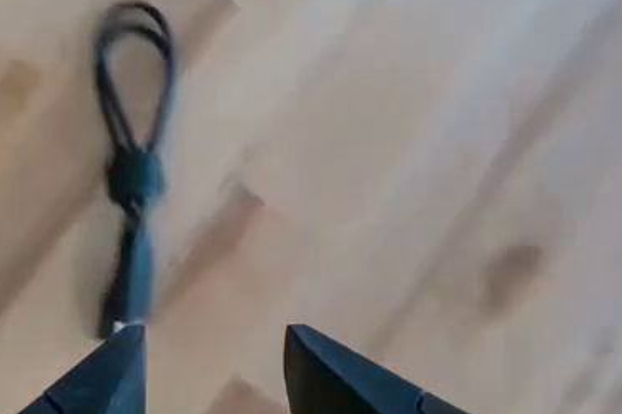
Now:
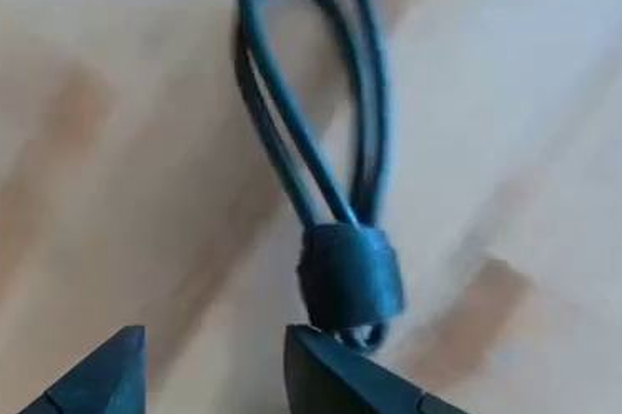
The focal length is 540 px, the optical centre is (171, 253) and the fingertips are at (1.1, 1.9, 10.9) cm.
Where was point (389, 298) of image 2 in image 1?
[156, 181]
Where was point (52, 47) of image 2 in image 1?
[3, 44]
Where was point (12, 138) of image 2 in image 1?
out of view
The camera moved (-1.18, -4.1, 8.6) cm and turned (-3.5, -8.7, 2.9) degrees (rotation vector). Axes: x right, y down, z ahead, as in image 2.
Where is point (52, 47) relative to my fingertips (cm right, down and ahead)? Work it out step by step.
In image 1: (3, 44)
Lens distortion: small, but the shift is too small to rely on once the turn is undone
Estimated depth ≈ 12.0 cm
Right of the camera = (x - centre x) · depth / focal length = (52 - 171) · 12.0 / 540 = -2.6 cm
Down from the camera = (y - centre y) · depth / focal length = (47 - 253) · 12.0 / 540 = -4.6 cm
From the fingertips = (right, down, depth) - fingertips = (-2.6, -4.6, 12.0) - (1.1, 1.9, 10.9) = (-3.7, -6.5, 1.1) cm
Is that point where the fingertips would close? no
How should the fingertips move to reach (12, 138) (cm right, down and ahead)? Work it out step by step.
In image 1: out of view, so can't triangulate
Estimated depth ≈ 12.3 cm
Right of the camera = (x - centre x) · depth / focal length = (12 - 171) · 12.3 / 540 = -3.6 cm
Down from the camera = (y - centre y) · depth / focal length = (138 - 253) · 12.3 / 540 = -2.6 cm
From the fingertips = (right, down, depth) - fingertips = (-3.6, -2.6, 12.3) - (1.1, 1.9, 10.9) = (-4.7, -4.5, 1.4) cm
Is that point where the fingertips would close? no
